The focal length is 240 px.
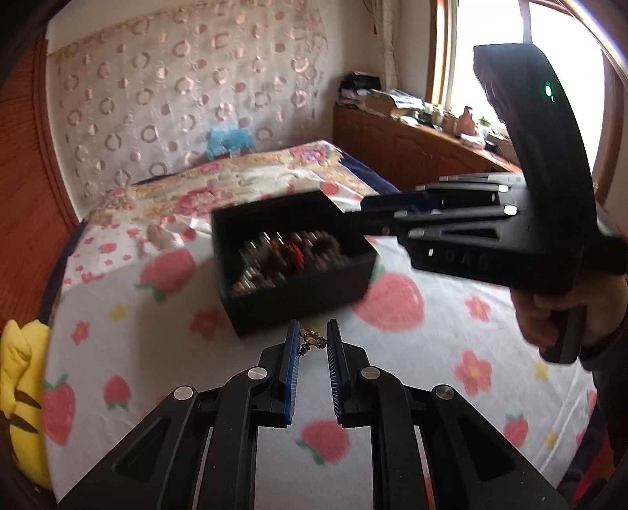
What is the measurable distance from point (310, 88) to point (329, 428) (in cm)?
222.8

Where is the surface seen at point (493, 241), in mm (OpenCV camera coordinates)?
(71, -10, 76)

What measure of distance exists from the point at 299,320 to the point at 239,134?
6.349ft

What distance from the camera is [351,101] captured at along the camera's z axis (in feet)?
5.648

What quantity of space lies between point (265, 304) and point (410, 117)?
1.805m

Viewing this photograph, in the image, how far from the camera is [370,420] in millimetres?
65

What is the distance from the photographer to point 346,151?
1973mm

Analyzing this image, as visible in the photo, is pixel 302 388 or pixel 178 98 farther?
pixel 178 98

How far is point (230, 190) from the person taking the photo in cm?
98.6

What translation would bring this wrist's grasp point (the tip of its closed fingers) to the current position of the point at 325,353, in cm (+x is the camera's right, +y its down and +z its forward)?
(1.0, 3.5, 5.7)

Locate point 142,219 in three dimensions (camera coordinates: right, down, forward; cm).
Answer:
(-72.4, -20.1, 82.0)

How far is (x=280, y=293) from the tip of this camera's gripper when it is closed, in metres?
0.052

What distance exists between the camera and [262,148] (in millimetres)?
1863

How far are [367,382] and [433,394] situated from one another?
0.078 feet

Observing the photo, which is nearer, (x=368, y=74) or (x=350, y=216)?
(x=350, y=216)

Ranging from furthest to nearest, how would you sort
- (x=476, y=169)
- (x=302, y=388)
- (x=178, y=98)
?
(x=178, y=98) > (x=476, y=169) > (x=302, y=388)

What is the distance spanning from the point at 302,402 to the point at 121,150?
2.108 metres

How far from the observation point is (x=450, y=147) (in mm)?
1096

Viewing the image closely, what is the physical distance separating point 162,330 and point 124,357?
5.1 cm

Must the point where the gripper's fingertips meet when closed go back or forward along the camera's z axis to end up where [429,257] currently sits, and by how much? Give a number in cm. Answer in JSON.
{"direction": "back", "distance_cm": 3.8}

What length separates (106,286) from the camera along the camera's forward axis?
0.733 feet

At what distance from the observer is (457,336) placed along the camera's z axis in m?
0.196

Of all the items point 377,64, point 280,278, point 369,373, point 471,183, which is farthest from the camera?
point 377,64

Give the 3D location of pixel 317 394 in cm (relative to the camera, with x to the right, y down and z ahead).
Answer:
(0.3, 9.5, 16.2)

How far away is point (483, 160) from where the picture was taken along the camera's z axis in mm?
939

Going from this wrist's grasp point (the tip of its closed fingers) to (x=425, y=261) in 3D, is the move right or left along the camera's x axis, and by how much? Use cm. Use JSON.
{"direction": "right", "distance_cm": 4.7}
